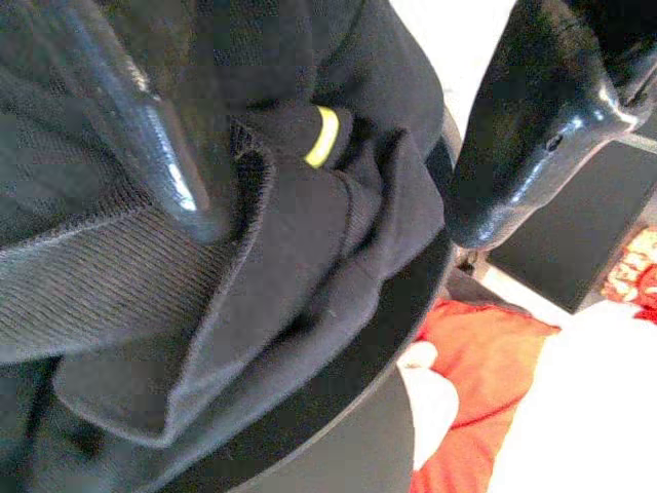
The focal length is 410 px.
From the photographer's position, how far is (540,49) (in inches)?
2.51

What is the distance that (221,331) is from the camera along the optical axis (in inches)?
4.13

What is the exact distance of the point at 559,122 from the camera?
6.1cm

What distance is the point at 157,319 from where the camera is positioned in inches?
4.19

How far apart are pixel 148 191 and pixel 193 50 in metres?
0.025

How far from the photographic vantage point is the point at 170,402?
110 millimetres

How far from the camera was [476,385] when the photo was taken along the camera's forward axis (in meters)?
0.830

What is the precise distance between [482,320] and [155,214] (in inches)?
32.14

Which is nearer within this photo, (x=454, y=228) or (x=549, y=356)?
(x=454, y=228)

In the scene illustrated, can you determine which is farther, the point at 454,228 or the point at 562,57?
the point at 454,228

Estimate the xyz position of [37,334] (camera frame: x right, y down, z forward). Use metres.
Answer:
(-0.072, 0.020, 0.100)

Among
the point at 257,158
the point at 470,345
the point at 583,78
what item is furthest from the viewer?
the point at 470,345

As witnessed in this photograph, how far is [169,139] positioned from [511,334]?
0.873 metres

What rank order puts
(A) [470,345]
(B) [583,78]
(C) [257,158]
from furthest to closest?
(A) [470,345] → (C) [257,158] → (B) [583,78]

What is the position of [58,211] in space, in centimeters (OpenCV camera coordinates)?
(-6.7, -1.0, 10.0)

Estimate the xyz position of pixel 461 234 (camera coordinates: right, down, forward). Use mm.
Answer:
(34, -5, 104)

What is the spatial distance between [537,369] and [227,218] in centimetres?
90.7

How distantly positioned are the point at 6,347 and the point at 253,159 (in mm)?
77

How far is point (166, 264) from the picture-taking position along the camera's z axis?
0.103 meters

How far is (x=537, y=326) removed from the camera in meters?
0.829

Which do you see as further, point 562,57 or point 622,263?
point 622,263

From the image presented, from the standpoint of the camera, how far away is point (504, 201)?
7.6 centimetres

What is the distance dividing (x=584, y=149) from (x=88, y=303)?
11.1 centimetres
